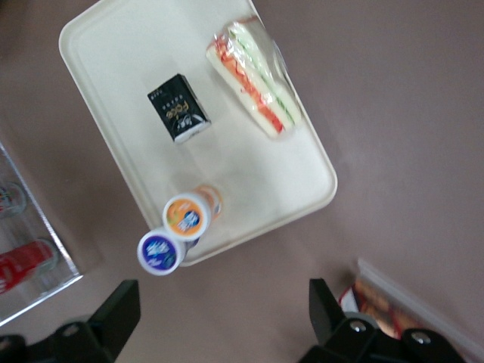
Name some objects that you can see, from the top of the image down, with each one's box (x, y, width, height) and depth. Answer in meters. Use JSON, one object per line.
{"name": "white plastic tray", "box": [60, 0, 277, 265], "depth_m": 0.407}
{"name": "snack package", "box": [206, 16, 96, 122], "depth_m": 0.293}
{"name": "black small box", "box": [147, 74, 64, 70], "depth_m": 0.371}
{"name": "clear plastic bin", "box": [0, 143, 82, 183], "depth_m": 0.452}
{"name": "clear plastic bin", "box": [340, 259, 144, 104], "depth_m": 0.387}
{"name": "snack package", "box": [339, 278, 85, 61], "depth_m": 0.350}

